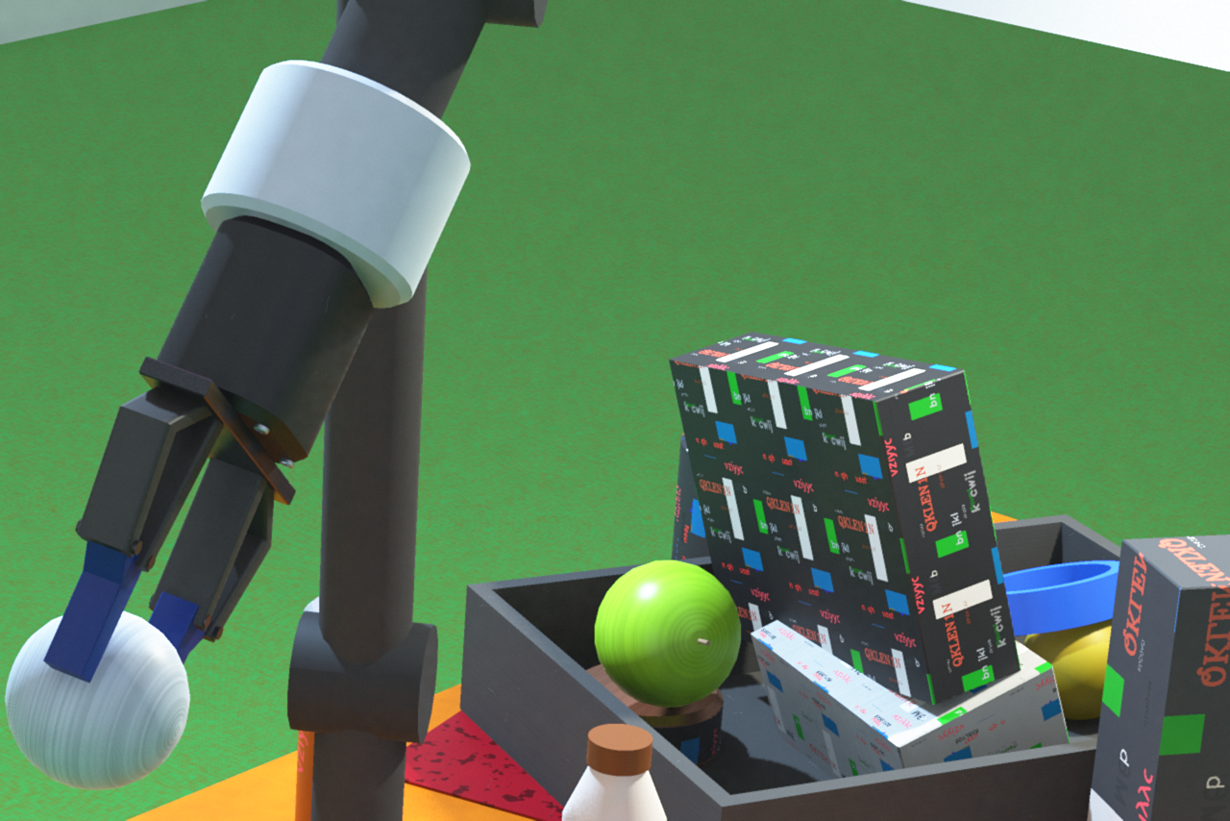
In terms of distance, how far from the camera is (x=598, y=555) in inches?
156.36

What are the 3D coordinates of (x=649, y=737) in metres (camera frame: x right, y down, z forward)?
(0.016, 0.151, 1.566)

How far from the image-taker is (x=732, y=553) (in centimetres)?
189.6

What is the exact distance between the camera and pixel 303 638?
1.59m

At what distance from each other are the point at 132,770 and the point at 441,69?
24.8 cm

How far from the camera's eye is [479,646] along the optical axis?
1.88m

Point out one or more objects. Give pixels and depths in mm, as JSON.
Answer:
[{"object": "box", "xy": [849, 508], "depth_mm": 1762}]

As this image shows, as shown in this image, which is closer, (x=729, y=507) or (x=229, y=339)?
(x=229, y=339)

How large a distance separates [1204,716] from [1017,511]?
257.5 cm

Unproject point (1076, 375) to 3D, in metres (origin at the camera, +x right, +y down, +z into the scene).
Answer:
(0.649, -0.049, 4.768)

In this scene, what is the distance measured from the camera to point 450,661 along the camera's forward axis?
3.64 m

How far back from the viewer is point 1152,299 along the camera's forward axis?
16.935ft

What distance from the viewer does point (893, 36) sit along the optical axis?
270.18 inches

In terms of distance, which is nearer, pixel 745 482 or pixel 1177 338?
pixel 745 482

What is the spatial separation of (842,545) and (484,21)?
2.321ft

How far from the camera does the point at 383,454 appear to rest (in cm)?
154.7

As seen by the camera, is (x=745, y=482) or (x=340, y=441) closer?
(x=340, y=441)

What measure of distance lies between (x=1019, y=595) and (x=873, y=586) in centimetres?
17.3
